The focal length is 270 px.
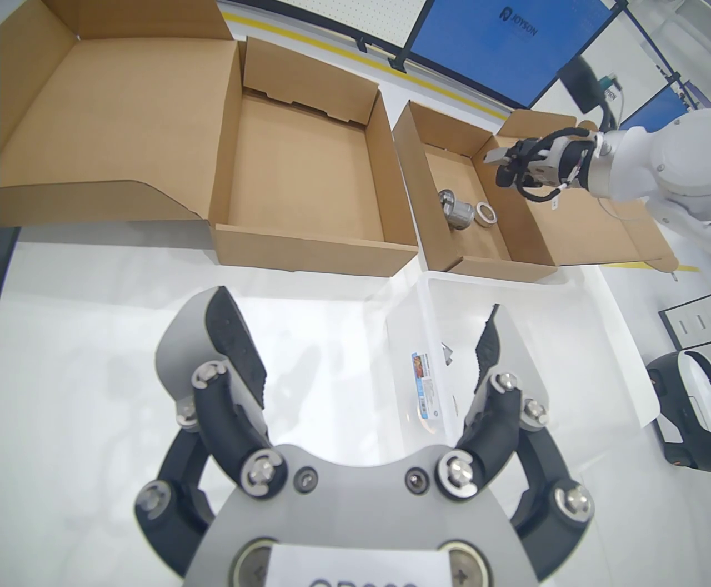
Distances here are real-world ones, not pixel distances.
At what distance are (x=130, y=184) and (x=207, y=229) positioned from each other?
118 millimetres

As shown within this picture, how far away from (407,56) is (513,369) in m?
2.16

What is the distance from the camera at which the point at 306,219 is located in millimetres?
346

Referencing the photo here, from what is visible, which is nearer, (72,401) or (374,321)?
(72,401)

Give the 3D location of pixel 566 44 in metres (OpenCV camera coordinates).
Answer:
(1.537, -1.794, 1.682)

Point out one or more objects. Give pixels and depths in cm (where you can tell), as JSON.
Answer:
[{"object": "flat ring", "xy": [486, 215]}, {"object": "ribbed cylinder", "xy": [456, 209], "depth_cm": 39.8}]

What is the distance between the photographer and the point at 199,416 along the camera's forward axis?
73 mm

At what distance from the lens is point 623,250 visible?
0.44 metres

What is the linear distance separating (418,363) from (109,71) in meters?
0.46

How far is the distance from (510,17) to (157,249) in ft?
7.86

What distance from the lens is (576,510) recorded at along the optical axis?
0.194 feet

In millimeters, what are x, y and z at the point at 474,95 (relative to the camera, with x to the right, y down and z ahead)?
(891, -1451, 1862)

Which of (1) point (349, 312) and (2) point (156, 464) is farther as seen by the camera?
(1) point (349, 312)

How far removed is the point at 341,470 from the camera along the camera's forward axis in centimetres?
6.0

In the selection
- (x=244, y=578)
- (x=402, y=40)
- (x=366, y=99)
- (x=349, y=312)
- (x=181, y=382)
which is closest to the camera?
(x=244, y=578)

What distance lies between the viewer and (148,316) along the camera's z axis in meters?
0.24

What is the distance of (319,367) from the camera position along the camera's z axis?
10.94 inches

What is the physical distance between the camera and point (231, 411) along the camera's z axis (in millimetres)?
75
